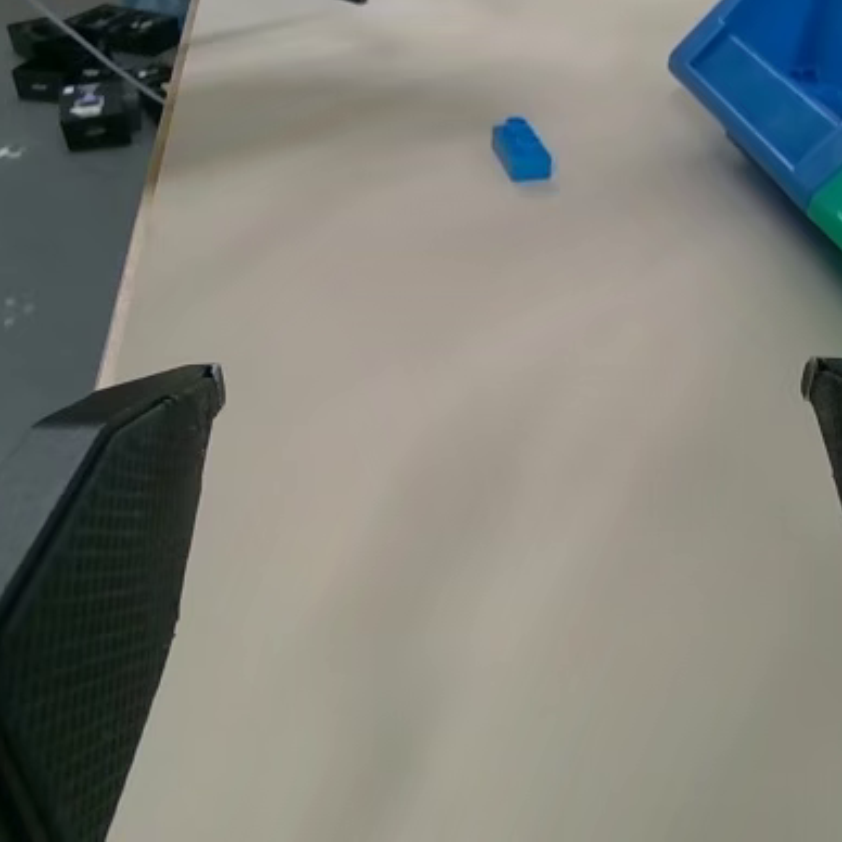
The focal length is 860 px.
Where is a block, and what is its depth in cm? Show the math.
Pixel: (521, 146)
Opposite edges: (503, 119), (539, 184)
Apparent size = √((539 − 503)² + (184 − 119)²) = 74 px
Physical size ≈ 2.9 cm
Depth = focal length × physical size / apparent size = 860 × 2.9 / 74 = 33.7 cm
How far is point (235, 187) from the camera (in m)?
0.320
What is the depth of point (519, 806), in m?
0.150
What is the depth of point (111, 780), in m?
0.069
